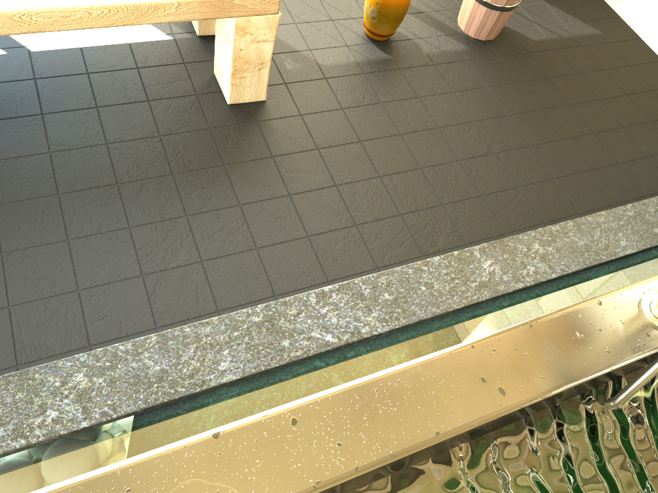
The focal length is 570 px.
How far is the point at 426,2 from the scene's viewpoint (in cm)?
243

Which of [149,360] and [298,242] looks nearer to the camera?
[149,360]

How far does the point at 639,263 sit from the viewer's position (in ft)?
5.96

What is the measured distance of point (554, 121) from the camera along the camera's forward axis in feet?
7.07

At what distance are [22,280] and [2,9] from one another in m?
0.64

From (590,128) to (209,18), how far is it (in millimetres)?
1471

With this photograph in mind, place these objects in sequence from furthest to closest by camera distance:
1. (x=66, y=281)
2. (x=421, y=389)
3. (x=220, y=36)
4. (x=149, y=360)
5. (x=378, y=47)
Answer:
(x=378, y=47) > (x=220, y=36) > (x=66, y=281) > (x=149, y=360) > (x=421, y=389)

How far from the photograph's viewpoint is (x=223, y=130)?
1.80 metres

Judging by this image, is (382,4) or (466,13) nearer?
(382,4)

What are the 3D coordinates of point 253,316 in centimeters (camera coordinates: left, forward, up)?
(18, 138, -19)

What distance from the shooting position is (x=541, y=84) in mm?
2269

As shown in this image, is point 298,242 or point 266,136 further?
point 266,136

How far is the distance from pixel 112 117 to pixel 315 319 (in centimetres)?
91

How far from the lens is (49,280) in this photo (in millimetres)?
1414

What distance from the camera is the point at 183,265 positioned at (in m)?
1.51

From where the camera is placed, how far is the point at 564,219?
6.16 feet

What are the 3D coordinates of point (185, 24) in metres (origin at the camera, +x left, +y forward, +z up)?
(0.52, 2.05, 0.77)

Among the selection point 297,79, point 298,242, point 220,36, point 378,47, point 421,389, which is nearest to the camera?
point 421,389

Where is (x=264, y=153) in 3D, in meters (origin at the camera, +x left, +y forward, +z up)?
(0.20, 1.78, 0.26)

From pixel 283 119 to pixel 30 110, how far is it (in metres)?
0.76

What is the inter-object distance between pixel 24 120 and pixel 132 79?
35 centimetres

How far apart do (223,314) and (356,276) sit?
41 centimetres

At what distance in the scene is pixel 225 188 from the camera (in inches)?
66.1
